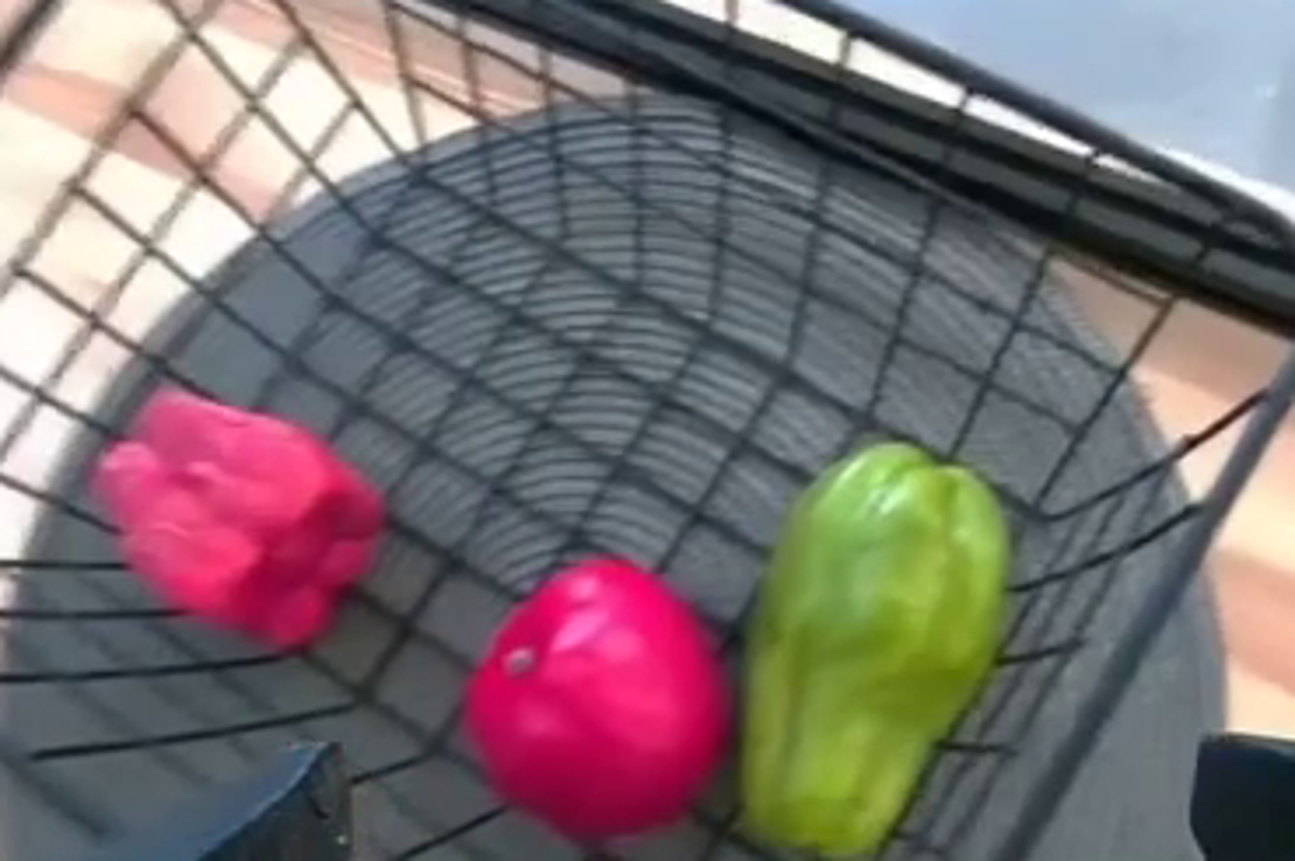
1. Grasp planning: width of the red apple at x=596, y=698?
65mm
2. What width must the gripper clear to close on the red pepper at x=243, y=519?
78mm
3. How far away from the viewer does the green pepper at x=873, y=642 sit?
268mm
